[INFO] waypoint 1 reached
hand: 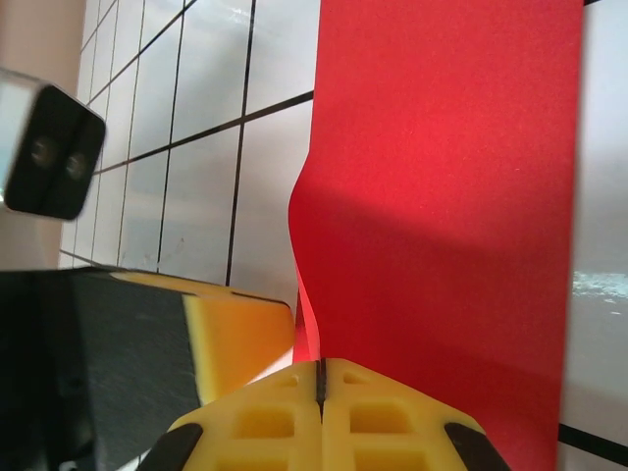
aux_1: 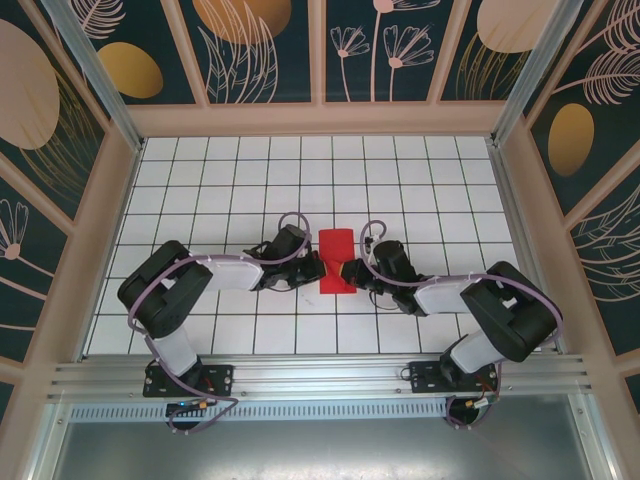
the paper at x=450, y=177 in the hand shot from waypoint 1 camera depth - 11.1cm
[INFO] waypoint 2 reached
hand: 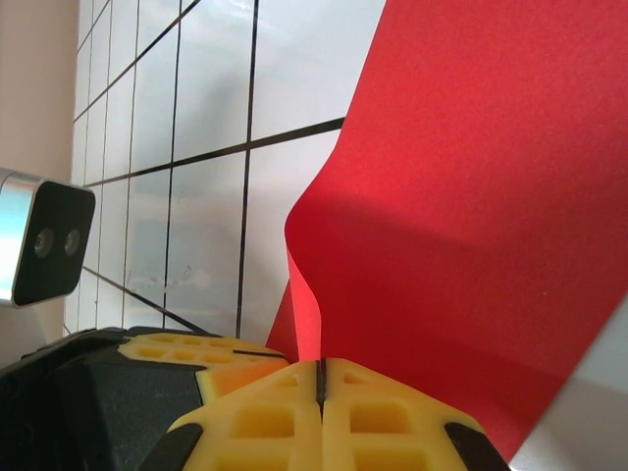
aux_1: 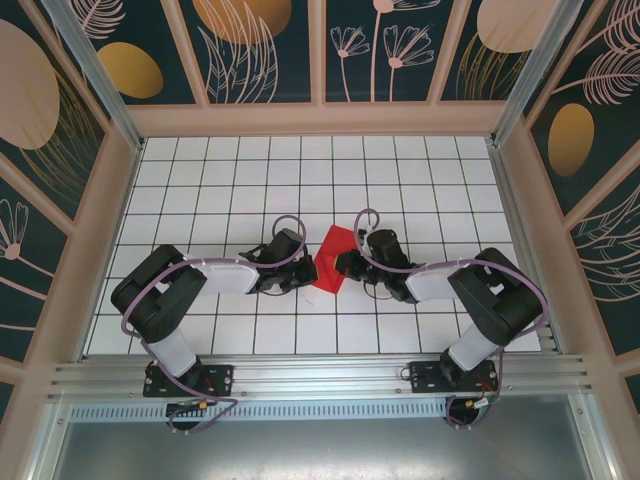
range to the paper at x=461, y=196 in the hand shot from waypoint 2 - 10.0cm
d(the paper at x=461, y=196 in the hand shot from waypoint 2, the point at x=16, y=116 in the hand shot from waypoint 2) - 67.6cm
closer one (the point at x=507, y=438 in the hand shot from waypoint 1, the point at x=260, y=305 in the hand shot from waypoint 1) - The point at x=507, y=438 in the hand shot from waypoint 1
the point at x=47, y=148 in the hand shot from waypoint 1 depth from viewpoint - 12.2cm
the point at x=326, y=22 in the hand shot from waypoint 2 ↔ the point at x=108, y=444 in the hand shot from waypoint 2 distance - 16.5cm
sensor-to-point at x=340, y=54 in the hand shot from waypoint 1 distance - 15.0cm
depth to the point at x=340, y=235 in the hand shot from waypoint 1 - 14.1cm
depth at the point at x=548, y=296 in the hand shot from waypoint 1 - 9.0cm
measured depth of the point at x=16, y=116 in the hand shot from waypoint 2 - 55.6cm
